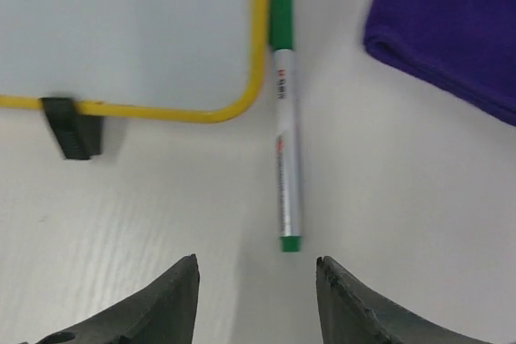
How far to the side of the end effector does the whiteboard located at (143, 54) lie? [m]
0.043 m to the left

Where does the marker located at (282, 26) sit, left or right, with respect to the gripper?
right

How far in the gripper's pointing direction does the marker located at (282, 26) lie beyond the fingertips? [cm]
11.7 cm

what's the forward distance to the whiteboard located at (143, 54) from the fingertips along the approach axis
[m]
0.062 m

